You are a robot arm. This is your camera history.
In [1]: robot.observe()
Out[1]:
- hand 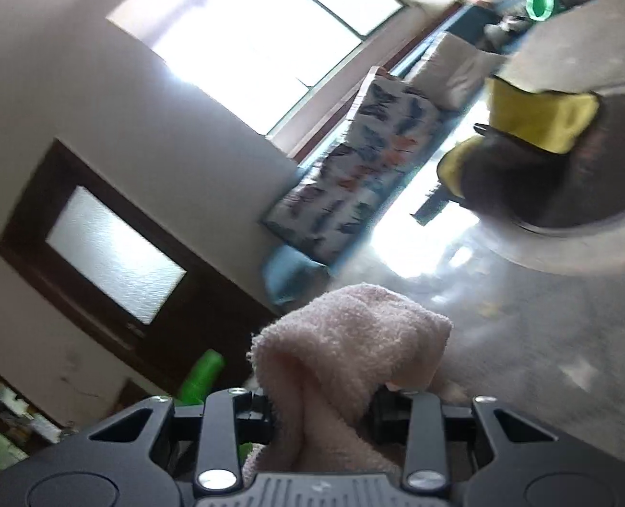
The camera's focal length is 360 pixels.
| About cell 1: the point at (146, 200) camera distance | 1.97 m |
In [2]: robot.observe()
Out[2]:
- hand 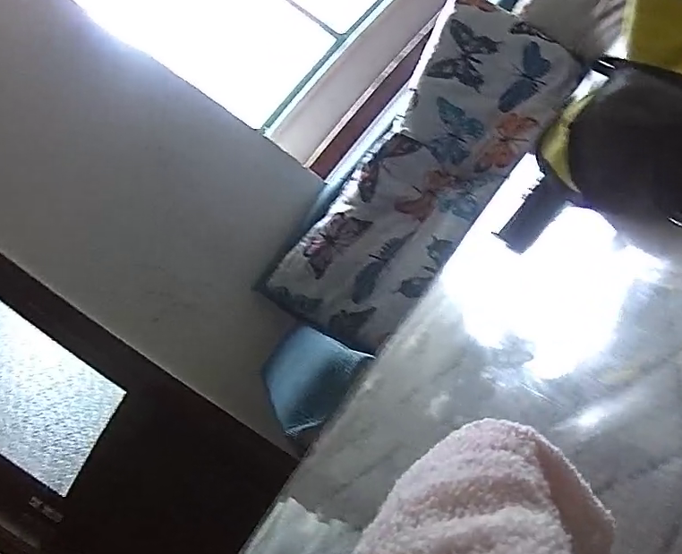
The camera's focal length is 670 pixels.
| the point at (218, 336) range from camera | 2.13 m |
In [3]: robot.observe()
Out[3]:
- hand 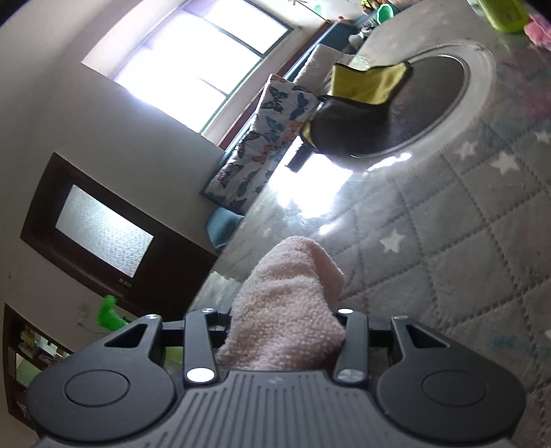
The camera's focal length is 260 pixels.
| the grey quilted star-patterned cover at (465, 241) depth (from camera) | 0.14 m |
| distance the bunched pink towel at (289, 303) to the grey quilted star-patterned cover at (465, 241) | 0.14 m |
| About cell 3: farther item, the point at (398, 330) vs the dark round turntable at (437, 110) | the dark round turntable at (437, 110) |
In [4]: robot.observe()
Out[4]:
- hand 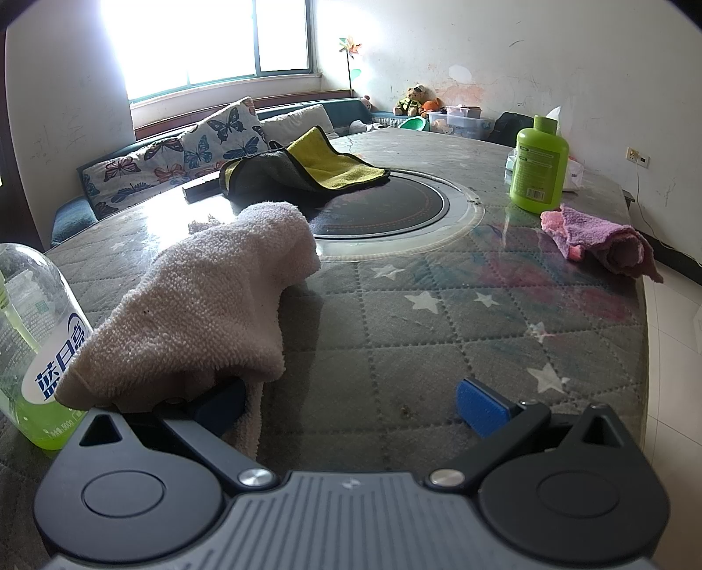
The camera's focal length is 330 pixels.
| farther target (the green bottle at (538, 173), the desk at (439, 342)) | the green bottle |
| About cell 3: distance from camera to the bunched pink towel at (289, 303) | 0.10 m |
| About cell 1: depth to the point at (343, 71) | 2.71 m |
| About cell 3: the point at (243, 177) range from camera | 1.85 m |
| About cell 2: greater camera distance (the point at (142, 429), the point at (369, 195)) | the point at (142, 429) |
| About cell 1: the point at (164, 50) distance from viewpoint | 2.50 m |
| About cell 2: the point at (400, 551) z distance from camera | 0.11 m |
